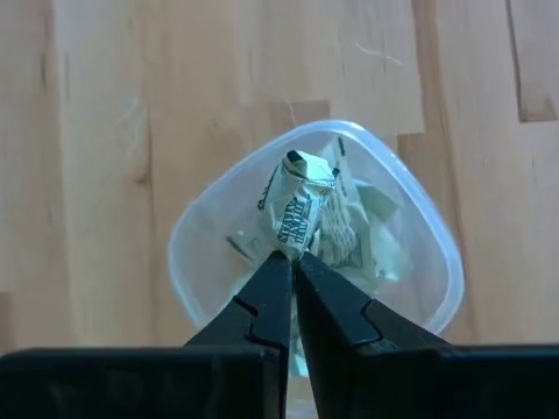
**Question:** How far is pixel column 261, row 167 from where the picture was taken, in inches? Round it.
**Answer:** 7 in from the camera.

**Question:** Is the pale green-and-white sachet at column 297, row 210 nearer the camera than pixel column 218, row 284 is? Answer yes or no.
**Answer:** Yes.

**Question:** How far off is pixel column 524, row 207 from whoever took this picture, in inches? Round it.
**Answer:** 7 in.

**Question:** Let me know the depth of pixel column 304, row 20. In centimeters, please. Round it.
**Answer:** The camera is 18 cm from pixel column 304, row 20.

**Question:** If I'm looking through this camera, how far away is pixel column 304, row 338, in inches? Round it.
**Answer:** Looks like 4 in.

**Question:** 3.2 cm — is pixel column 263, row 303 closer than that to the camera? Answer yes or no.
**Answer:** No.

